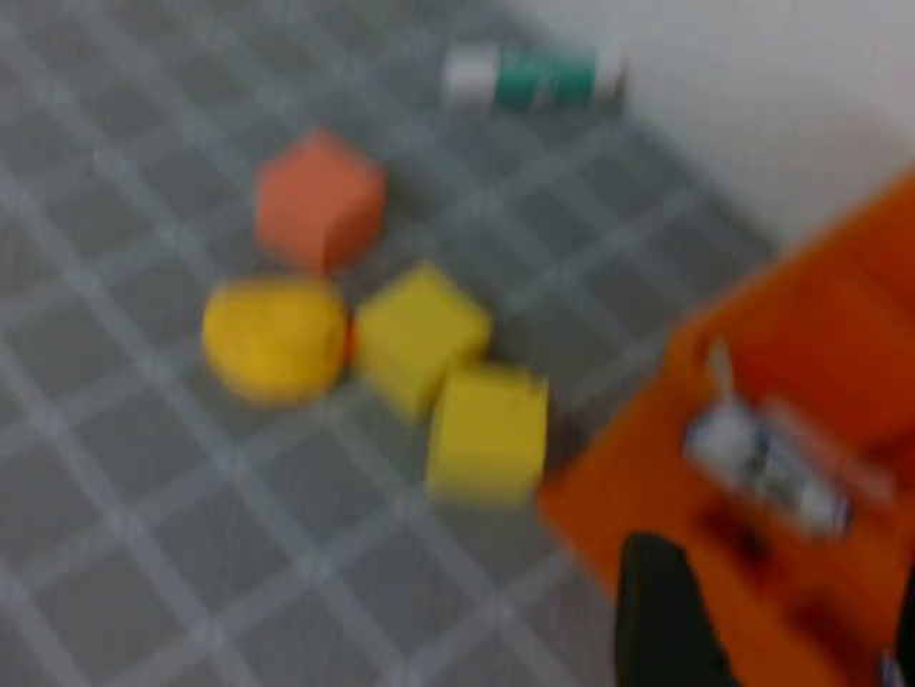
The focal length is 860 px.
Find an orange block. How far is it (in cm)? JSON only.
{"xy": [319, 192], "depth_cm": 31.9}
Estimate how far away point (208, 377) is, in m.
0.307
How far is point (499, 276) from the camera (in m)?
0.348
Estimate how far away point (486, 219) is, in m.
0.360
